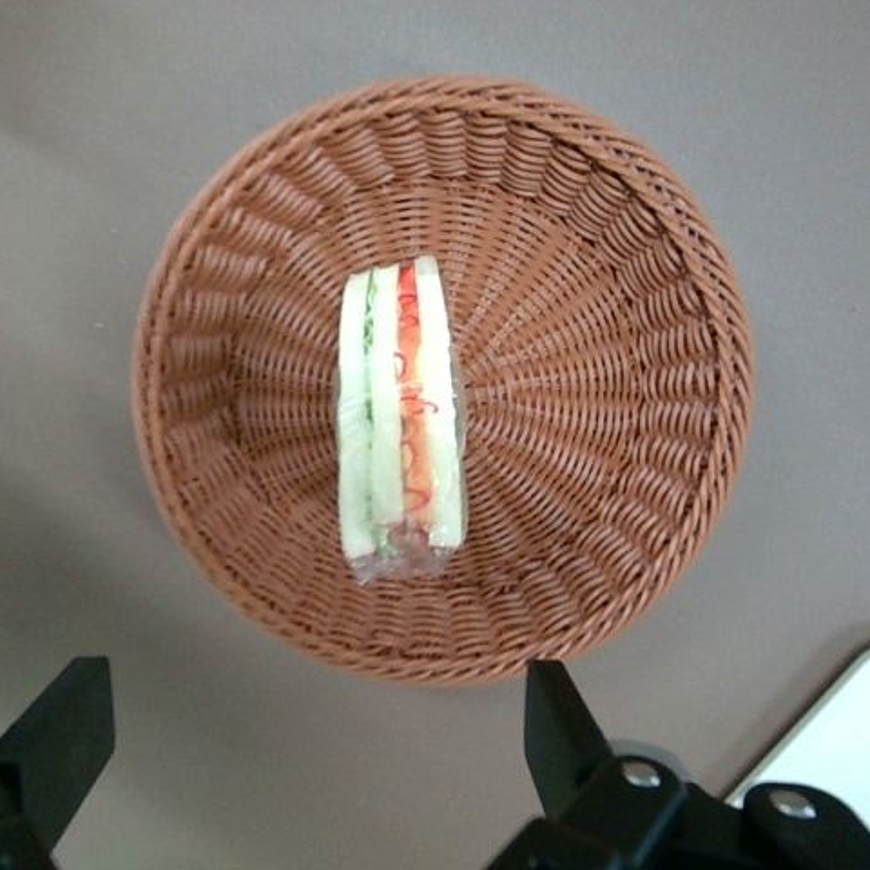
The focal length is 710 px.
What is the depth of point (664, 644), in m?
0.413
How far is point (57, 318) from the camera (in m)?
0.397
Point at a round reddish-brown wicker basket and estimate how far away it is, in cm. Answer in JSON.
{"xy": [644, 328], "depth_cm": 35.4}
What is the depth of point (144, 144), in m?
0.372
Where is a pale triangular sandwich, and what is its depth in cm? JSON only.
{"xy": [403, 412], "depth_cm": 29.7}
